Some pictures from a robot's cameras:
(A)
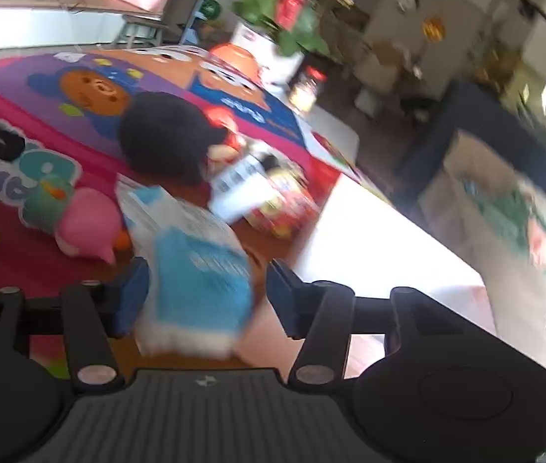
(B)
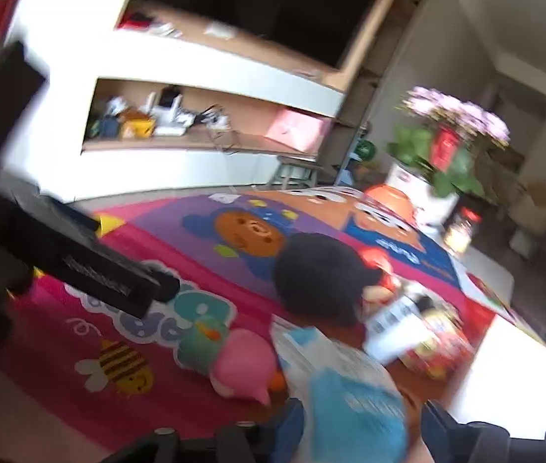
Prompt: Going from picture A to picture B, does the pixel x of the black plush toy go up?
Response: Yes

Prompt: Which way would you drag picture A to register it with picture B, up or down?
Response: Down

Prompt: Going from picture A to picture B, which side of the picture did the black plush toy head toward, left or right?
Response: Right

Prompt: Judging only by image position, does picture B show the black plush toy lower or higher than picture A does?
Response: Lower

